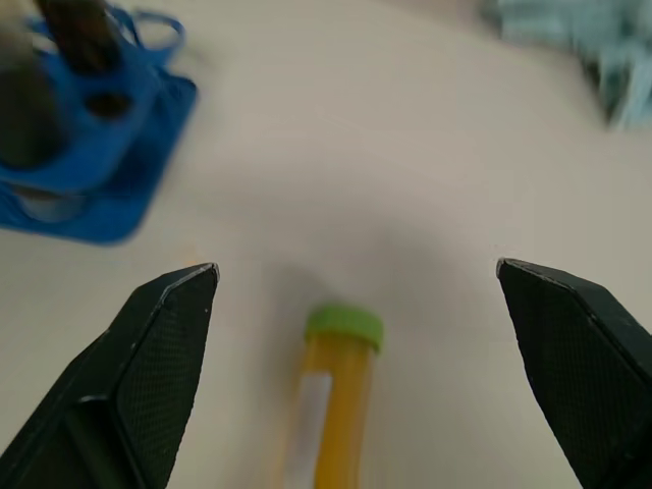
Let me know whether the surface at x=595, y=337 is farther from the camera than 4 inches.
no
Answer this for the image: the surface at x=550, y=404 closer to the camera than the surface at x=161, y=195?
yes
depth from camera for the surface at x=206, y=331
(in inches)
The camera is 3.6 inches from the surface at x=206, y=331.
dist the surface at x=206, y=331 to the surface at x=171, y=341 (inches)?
Around 0.7 inches, point to point.
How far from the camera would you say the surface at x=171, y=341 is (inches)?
It's roughly 2.9 inches from the lens.
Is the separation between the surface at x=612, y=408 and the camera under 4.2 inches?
yes
